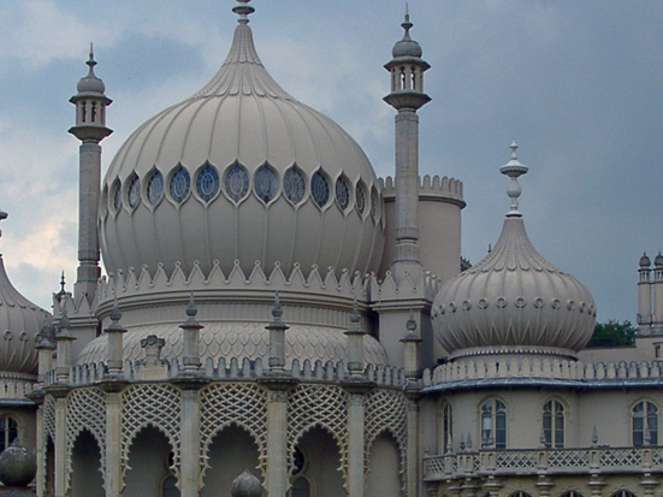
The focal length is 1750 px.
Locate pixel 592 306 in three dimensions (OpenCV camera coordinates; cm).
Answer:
(655, 145, 4388)

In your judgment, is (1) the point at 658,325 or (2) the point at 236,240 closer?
(2) the point at 236,240

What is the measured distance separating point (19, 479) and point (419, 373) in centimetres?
2738

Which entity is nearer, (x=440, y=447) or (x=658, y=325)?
(x=440, y=447)

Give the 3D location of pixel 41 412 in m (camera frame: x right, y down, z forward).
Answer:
(-7.65, 4.32, 46.13)

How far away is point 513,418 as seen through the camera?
42409mm

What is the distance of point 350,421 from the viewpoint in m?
42.5

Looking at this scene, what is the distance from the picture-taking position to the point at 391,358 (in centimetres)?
4467

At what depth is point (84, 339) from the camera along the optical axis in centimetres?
4767

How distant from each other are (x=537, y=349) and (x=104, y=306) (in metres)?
11.5

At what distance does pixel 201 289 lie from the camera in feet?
144

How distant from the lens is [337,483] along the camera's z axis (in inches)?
1719

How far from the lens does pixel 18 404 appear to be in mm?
48042

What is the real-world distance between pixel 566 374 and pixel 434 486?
439 cm

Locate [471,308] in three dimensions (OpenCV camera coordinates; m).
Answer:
(3.42, 1.47, 42.80)

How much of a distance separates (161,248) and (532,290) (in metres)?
9.58

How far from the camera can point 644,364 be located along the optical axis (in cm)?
4244

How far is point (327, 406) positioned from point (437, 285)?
17.9 feet

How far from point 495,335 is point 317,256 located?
17.2 feet

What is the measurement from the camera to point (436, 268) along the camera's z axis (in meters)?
47.5

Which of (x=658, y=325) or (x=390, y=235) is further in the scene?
(x=658, y=325)
